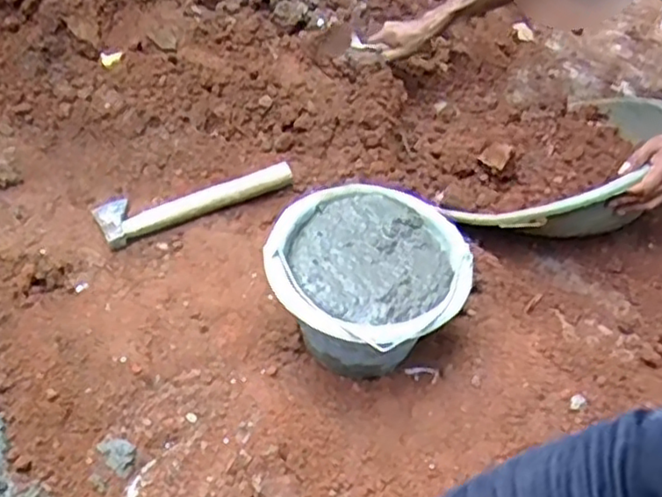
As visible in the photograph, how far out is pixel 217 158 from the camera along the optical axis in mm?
1154

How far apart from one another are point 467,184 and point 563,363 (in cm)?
40.1

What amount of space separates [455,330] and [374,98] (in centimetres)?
48.3

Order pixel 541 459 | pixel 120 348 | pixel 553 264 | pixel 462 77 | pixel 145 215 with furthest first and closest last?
1. pixel 462 77
2. pixel 553 264
3. pixel 145 215
4. pixel 120 348
5. pixel 541 459

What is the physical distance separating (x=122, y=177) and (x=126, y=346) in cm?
35.4

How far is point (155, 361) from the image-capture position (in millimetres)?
903

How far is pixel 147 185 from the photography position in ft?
3.72

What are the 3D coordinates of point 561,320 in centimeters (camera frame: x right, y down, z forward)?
(36.5, 11.3, 108.8)

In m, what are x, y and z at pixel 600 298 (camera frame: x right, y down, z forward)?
(0.442, 0.083, 1.130)

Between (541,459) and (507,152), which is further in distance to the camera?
(507,152)

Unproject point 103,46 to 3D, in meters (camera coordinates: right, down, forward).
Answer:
(-0.409, -0.361, 1.233)

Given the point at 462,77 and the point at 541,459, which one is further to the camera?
the point at 462,77

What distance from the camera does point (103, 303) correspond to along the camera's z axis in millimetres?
970

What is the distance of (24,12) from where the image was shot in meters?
1.17

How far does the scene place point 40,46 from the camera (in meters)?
1.19

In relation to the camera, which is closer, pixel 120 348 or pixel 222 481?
pixel 222 481

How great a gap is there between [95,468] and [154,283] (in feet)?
0.99

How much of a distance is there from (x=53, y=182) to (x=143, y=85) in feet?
0.74

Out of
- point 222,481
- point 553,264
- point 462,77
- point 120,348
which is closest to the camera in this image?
point 222,481

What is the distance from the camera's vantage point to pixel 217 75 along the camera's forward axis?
125.9cm

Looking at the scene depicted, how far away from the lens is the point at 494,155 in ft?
3.79

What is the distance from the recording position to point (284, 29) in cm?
139.3

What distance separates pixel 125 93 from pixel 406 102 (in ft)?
1.80
